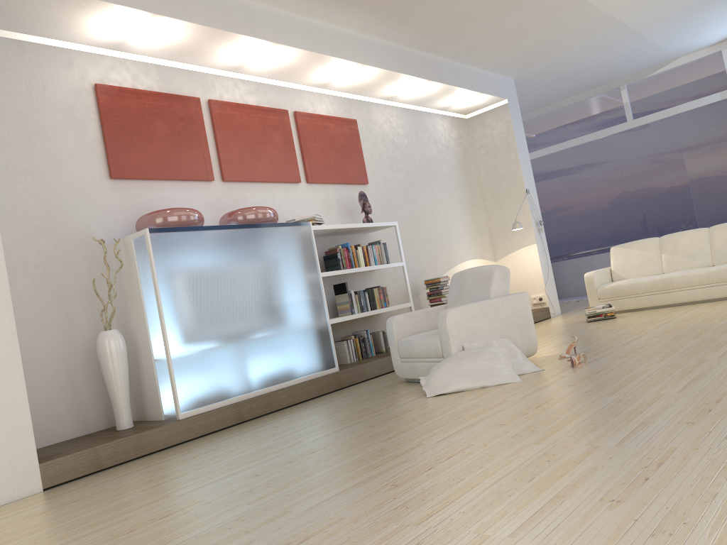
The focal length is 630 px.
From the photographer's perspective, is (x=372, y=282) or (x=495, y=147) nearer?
(x=372, y=282)

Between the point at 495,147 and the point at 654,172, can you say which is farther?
the point at 654,172

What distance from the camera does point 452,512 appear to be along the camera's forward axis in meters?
2.13

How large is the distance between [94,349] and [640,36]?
7921 millimetres

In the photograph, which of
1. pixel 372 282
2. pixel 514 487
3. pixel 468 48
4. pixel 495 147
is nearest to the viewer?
pixel 514 487

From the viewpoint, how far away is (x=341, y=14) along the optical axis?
625 centimetres

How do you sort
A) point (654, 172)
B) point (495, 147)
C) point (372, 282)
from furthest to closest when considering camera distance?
point (654, 172) > point (495, 147) > point (372, 282)

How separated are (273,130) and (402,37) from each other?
191 cm

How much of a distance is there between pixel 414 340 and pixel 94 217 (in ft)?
8.97

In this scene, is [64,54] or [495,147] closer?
[64,54]

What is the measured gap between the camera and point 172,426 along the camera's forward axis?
440 centimetres

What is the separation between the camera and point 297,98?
6.92 m

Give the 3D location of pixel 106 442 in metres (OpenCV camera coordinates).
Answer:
(-1.66, 1.10, 4.07)

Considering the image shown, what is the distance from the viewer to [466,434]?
3.17 meters

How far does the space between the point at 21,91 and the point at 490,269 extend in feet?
12.7

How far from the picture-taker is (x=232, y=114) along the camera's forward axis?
20.2 ft

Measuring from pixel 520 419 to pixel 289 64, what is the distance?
451cm

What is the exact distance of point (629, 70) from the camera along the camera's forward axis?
10.1 meters

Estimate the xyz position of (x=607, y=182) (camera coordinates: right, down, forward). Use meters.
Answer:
(5.97, -2.20, 15.41)

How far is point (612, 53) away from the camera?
9090 millimetres

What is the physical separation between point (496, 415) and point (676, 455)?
1.26 metres

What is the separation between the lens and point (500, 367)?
450 cm

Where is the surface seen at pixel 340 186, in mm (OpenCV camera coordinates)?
(-264, -979, 7202)
